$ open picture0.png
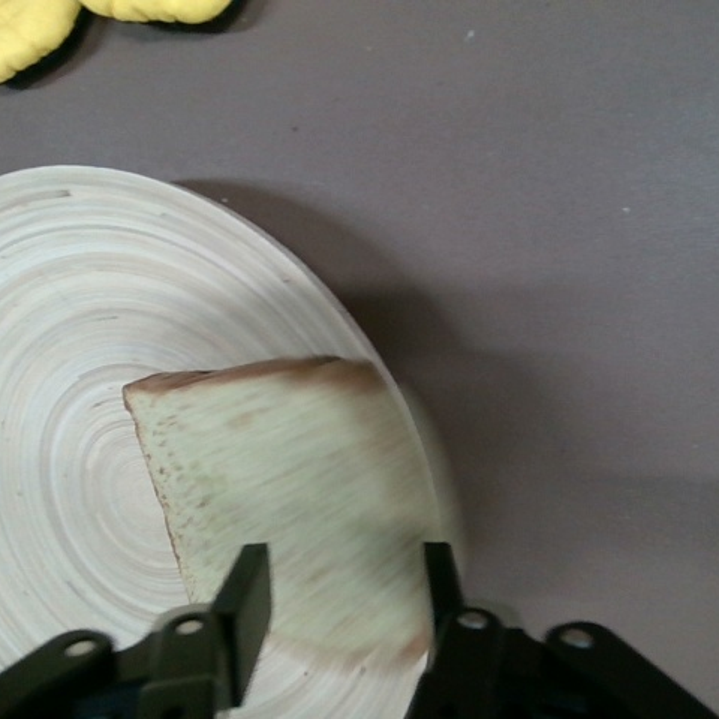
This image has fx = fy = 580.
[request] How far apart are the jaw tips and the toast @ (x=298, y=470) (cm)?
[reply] 3.3 centimeters
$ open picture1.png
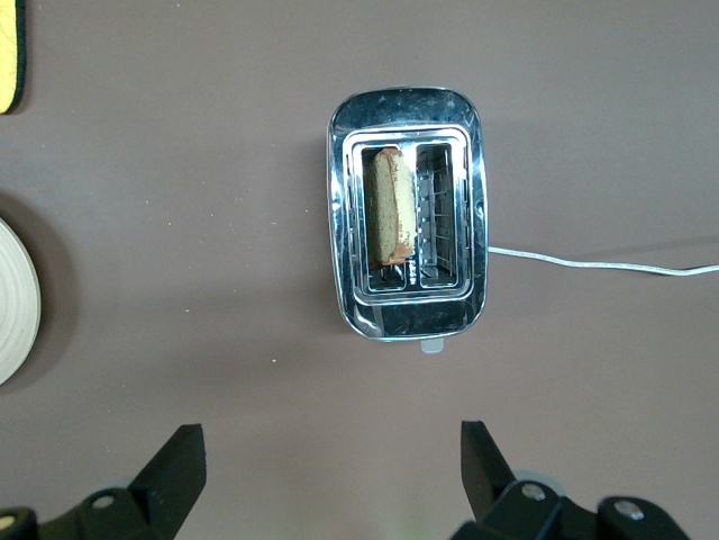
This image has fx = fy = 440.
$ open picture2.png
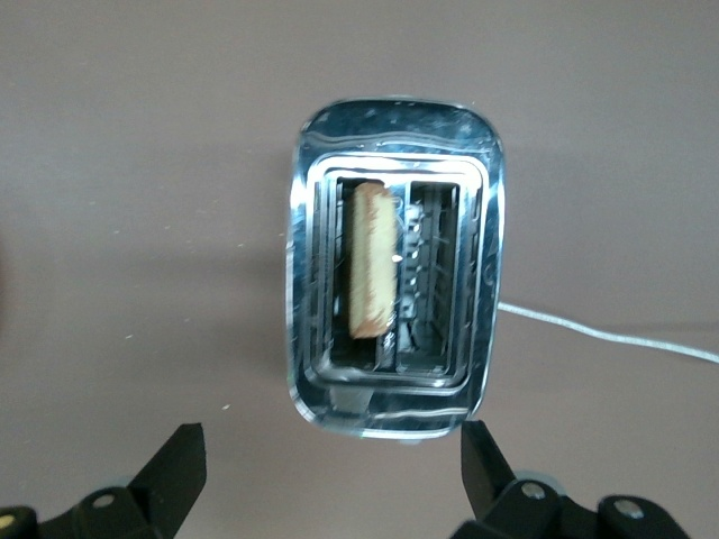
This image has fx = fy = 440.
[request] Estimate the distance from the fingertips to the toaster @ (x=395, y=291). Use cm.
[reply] 14.6 centimeters
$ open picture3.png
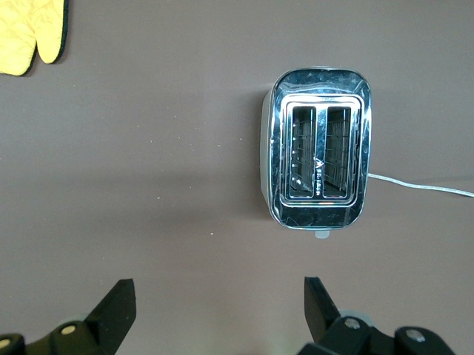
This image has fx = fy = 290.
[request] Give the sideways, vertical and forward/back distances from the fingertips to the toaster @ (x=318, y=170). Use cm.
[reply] 13.7 centimeters right, 4.0 centimeters up, 28.2 centimeters forward
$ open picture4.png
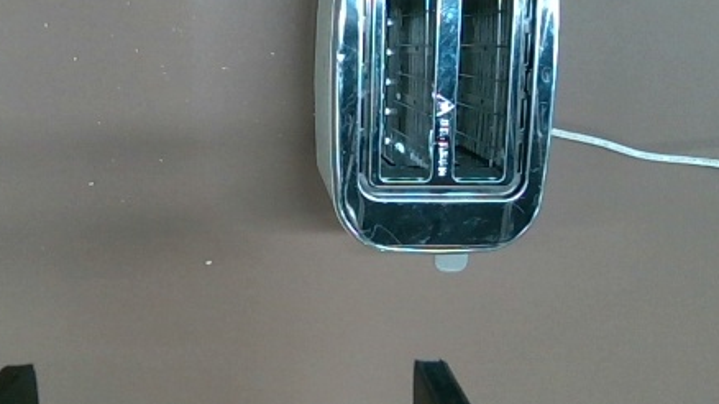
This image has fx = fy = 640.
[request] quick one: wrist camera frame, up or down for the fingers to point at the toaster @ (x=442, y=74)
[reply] up
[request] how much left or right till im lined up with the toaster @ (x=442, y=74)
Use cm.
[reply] 13.3 centimeters right
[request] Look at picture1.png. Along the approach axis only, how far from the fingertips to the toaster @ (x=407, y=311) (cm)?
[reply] 26.7 centimeters
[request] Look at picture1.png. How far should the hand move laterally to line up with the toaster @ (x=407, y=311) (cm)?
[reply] 5.8 centimeters right
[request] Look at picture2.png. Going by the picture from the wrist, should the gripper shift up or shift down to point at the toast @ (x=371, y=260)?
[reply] up
